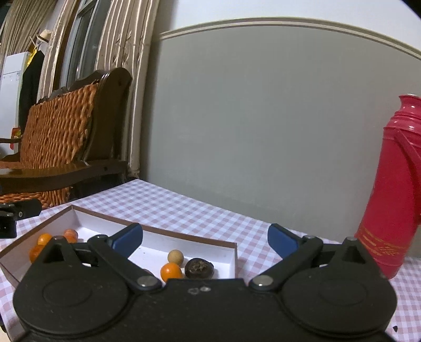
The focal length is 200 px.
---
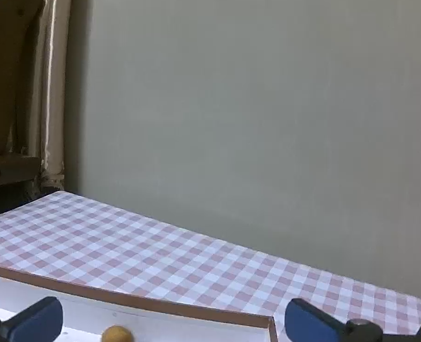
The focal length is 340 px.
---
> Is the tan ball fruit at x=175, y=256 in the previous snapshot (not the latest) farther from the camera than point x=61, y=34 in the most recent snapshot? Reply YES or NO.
NO
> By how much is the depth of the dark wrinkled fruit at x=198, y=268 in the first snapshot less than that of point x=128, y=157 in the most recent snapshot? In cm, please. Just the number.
32.2
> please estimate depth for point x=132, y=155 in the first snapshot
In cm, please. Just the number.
66.3
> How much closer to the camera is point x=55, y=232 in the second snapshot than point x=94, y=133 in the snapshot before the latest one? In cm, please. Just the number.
12.9
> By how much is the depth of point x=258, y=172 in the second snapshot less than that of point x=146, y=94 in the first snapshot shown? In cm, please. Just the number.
17.3
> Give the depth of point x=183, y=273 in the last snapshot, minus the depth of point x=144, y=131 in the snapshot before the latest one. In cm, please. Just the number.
-31.9
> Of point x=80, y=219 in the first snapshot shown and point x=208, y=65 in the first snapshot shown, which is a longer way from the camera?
point x=208, y=65 in the first snapshot shown
